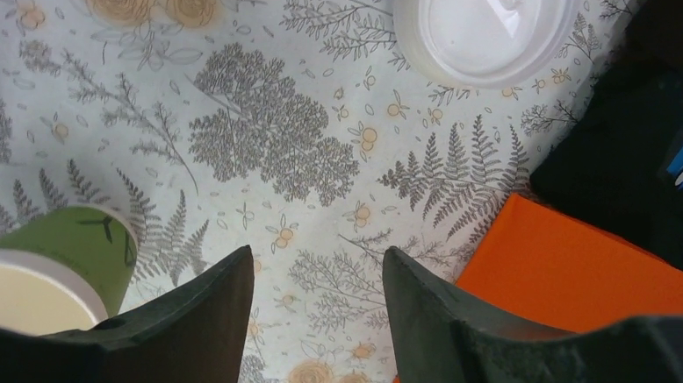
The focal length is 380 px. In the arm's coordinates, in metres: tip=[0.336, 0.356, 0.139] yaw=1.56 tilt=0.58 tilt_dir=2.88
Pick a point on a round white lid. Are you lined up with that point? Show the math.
Round white lid: at (484, 33)
Spot straight below the gripper: (289, 176)
Offset right in the image ≈ 0.112 m
Offset up in the image ≈ 0.091 m
Image right, in the arm's axes = (cos(yaw), sin(yaw)) = (cos(1.56), sin(1.56)) = (0.011, 1.000)
Image up, in the arm's axes = (-sin(yaw), cos(yaw)) = (-1.000, 0.011)
Move = offset right × image right + offset up × image up = 0.112 × (0.011, 1.000) + 0.091 × (-1.000, 0.011) = (-0.090, 0.113) m
New position = tip + move = (0.336, 0.356) + (-0.090, 0.113) = (0.246, 0.469) m
Distance to move = √((-0.090)² + 0.113²) = 0.144 m
Lined up (within 0.02 m)? 0.144 ≥ 0.02, so no
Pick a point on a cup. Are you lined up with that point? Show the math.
Cup: at (40, 274)
Spot straight below the gripper: (289, 176)
Offset right in the image ≈ -0.115 m
Offset up in the image ≈ -0.012 m
Image right, in the arm's axes = (cos(yaw), sin(yaw)) = (cos(1.56), sin(1.56)) = (0.011, 1.000)
Image up, in the arm's axes = (-sin(yaw), cos(yaw)) = (-1.000, 0.011)
Move = offset right × image right + offset up × image up = -0.115 × (0.011, 1.000) + (-0.012) × (-1.000, 0.011) = (0.011, -0.115) m
New position = tip + move = (0.336, 0.356) + (0.011, -0.115) = (0.347, 0.241) m
Distance to move = √(0.011² + (-0.115)²) = 0.116 m
Lined up (within 0.02 m)? 0.116 ≥ 0.02, so no
